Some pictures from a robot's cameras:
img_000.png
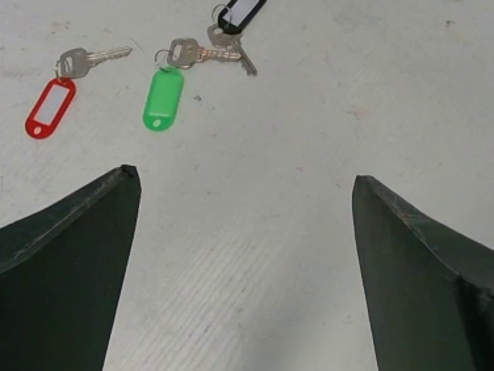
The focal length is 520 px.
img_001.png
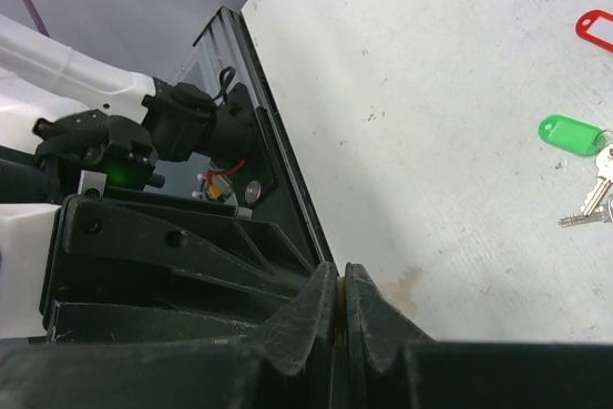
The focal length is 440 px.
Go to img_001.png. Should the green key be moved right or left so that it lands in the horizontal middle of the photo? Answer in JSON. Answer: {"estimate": "left"}
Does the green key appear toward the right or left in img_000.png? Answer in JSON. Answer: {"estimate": "left"}
